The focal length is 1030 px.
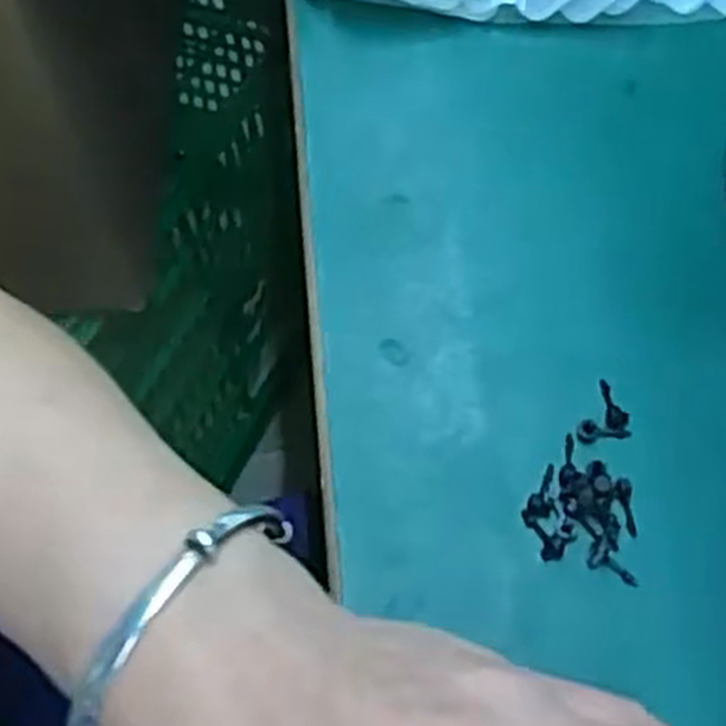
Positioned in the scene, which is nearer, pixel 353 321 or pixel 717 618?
pixel 717 618

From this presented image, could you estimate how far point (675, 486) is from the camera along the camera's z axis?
32.9cm

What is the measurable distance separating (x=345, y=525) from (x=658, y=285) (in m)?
0.141

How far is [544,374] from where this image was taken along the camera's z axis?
35.1cm

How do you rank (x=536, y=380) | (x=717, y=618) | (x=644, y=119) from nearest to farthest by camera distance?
(x=717, y=618)
(x=536, y=380)
(x=644, y=119)

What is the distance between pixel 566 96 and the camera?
410mm

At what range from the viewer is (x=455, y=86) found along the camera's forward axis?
414 mm

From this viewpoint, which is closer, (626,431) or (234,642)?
(234,642)

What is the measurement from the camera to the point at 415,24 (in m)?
0.431

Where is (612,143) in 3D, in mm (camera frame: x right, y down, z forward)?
(100, -87, 397)

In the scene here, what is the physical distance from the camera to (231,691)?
0.746 feet

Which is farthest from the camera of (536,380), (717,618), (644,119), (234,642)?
(644,119)

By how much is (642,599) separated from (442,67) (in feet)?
0.742

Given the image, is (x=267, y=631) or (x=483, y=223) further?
(x=483, y=223)

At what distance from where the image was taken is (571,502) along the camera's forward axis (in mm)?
324

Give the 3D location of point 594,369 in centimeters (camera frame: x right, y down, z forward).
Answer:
(8.0, 0.2, 35.0)

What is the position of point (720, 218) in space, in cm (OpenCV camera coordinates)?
(13.5, -5.4, 37.4)

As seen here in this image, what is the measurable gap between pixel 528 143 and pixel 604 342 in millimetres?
93

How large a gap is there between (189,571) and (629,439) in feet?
0.516

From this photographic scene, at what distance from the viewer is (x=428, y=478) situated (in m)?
0.334

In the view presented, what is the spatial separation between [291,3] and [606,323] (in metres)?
0.192

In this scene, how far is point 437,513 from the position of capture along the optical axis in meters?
0.328

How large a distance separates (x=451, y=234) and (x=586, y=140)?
0.235 feet
